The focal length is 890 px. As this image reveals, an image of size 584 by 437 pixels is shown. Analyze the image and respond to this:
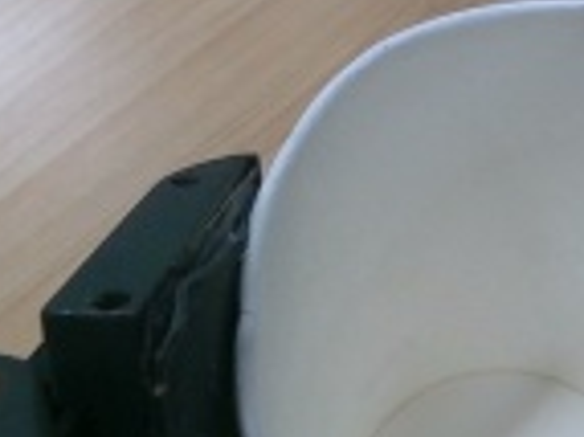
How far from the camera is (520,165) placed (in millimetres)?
119

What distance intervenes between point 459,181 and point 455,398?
1.80 inches

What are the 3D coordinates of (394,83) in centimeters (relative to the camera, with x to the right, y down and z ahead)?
(1.2, -1.6, 10.4)

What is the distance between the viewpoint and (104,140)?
29.3cm

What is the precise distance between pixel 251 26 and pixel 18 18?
0.282 feet

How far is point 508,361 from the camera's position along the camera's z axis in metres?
0.15

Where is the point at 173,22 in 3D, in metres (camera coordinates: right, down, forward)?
(-0.039, -0.068, 0.321)

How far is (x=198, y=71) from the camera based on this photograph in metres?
0.30

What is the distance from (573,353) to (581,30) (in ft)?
0.19

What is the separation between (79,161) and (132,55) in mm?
46

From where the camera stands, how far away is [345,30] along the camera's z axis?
301mm

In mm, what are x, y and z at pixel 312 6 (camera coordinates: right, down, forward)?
(8, -73, 312)

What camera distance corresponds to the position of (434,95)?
0.356ft

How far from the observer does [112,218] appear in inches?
10.78

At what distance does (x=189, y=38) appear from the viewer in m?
0.31

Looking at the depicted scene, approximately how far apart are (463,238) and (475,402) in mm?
35

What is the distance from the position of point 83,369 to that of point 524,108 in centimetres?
6.4

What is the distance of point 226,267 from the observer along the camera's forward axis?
0.297 feet
